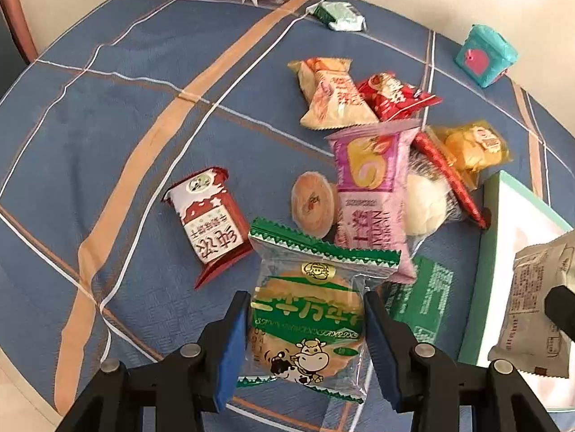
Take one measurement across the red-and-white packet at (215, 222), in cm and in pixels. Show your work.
Real size ~ 4.1 cm
Edges: (186, 234), (242, 213)
Size in pixels = sqrt((242 - 186)**2 + (234 - 213)**2) = 60 px
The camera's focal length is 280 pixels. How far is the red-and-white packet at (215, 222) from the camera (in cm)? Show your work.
Depth = focal length * real size / size in pixels = 280 * 4.1 / 60 = 19.1 cm
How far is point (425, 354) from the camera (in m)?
0.07
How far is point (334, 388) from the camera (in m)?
0.10
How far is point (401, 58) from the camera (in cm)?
30.8
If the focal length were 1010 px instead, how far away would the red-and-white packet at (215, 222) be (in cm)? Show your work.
Depth = focal length * real size / size in pixels = 1010 * 4.1 / 60 = 69.0 cm
